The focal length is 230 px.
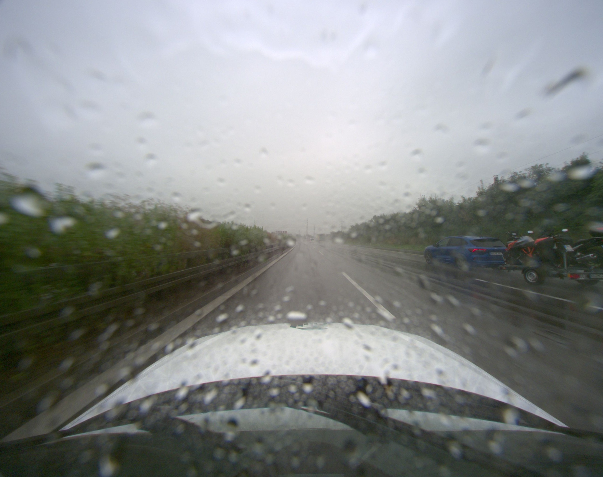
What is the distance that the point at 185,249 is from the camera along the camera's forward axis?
5.83 metres

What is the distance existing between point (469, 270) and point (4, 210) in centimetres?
1233

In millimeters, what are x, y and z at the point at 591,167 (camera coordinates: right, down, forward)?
(22079, -5341, 17438)

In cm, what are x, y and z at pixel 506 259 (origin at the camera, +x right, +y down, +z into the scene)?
(754, 84, 845)

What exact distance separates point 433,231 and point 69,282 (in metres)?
38.0

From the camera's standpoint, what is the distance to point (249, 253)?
1223cm

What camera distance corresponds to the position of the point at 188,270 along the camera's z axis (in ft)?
19.1

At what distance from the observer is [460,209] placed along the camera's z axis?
103 feet

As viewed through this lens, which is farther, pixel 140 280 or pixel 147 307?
pixel 147 307

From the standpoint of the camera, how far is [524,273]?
745 cm

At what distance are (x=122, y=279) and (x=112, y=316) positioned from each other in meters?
0.69

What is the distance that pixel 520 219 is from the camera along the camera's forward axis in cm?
2193

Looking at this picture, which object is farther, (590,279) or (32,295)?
(590,279)

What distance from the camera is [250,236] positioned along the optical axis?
11792 mm

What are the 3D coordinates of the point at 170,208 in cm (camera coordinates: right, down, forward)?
(-331, -69, 553)

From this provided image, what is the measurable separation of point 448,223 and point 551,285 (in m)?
29.2

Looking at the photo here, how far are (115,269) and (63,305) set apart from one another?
0.90 metres

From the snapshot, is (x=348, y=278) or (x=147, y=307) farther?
(x=348, y=278)

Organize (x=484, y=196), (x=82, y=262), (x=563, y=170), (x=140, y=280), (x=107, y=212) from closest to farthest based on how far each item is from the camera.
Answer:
(x=82, y=262) < (x=107, y=212) < (x=140, y=280) < (x=563, y=170) < (x=484, y=196)

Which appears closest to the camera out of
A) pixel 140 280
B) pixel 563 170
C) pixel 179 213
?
pixel 140 280

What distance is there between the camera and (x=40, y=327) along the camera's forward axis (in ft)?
8.62

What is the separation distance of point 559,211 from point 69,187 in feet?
90.5

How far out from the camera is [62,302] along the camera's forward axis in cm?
292
